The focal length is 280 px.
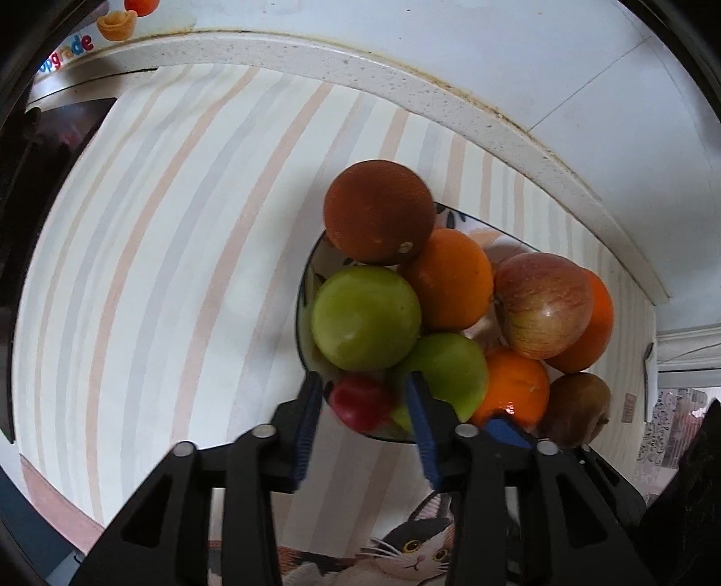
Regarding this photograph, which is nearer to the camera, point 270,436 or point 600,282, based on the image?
point 270,436

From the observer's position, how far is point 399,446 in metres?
0.174

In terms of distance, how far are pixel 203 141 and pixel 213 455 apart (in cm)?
22.0

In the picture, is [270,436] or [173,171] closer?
[270,436]

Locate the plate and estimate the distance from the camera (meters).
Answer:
(303,288), 0.145 meters

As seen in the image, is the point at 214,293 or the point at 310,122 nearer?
the point at 214,293

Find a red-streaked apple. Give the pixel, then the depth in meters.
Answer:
(543, 304), 0.120 meters

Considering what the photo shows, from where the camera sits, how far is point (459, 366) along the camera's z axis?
0.127 metres

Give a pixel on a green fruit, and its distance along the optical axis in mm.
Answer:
(366, 318), 116 mm

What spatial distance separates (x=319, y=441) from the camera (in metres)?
0.162

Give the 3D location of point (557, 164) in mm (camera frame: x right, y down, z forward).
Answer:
(210, -152, 214)

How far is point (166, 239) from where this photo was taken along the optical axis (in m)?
0.153

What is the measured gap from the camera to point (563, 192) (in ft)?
0.799

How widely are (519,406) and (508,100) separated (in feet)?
0.847

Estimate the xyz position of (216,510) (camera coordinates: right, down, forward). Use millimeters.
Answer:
(-102, 143, 134)

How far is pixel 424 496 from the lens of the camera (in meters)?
0.173

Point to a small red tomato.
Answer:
(361, 403)

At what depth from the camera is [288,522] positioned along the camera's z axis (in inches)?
5.75

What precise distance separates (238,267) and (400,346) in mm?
114

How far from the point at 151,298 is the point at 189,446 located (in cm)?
12.9

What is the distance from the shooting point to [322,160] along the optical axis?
0.190 metres
